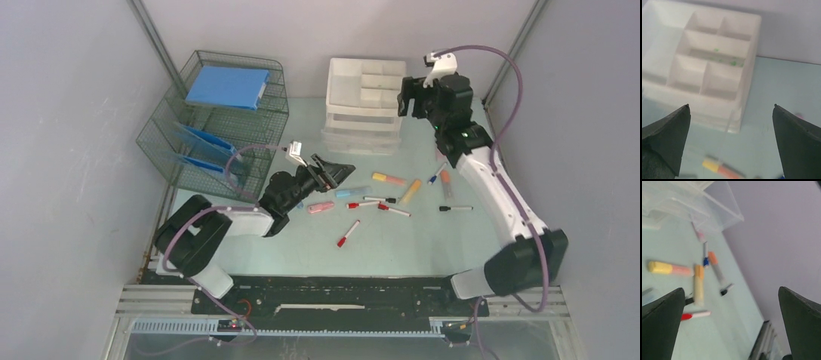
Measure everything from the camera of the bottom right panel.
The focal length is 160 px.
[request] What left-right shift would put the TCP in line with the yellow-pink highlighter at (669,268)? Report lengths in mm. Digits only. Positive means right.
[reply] -130
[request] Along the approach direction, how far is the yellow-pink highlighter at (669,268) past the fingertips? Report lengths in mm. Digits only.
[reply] 133
